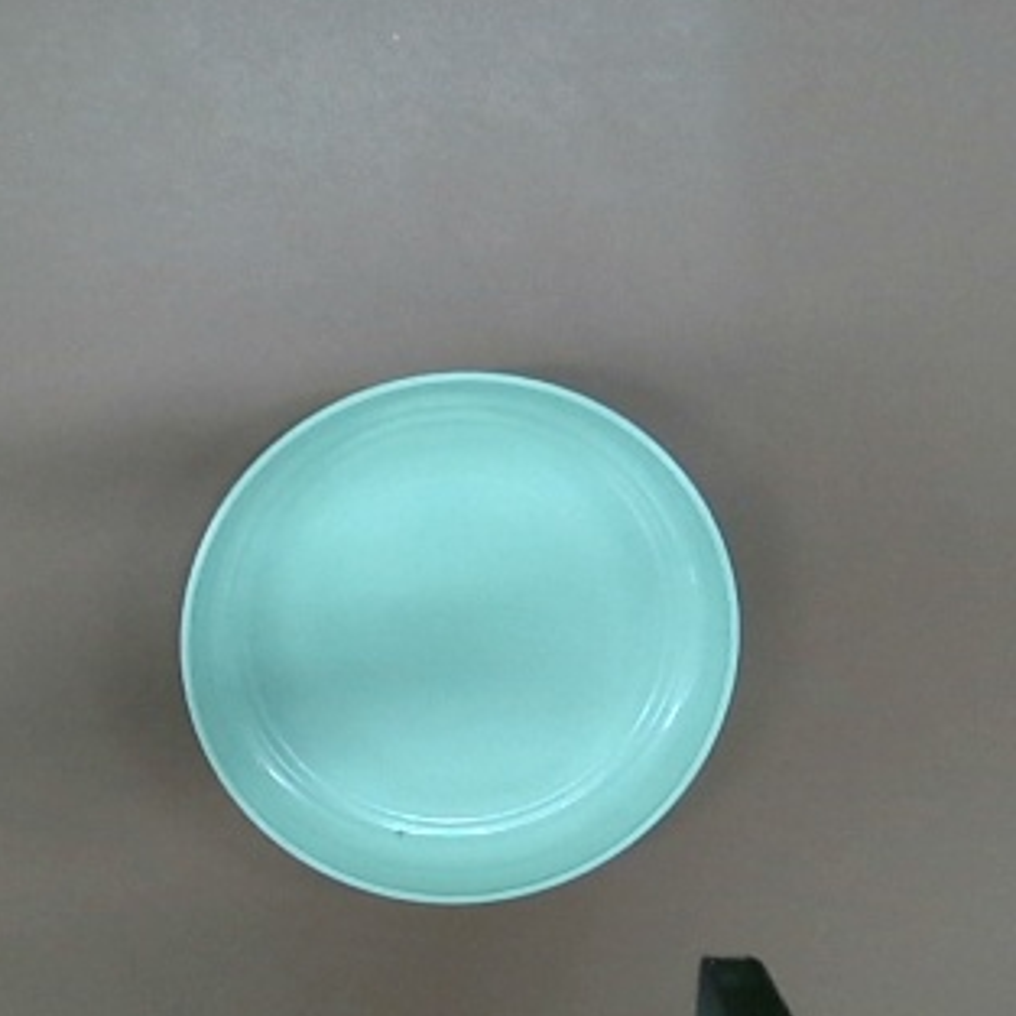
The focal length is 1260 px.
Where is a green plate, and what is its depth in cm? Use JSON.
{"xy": [459, 608], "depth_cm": 46.4}
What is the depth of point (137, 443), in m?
0.448
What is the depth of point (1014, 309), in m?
0.455
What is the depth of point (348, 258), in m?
0.438
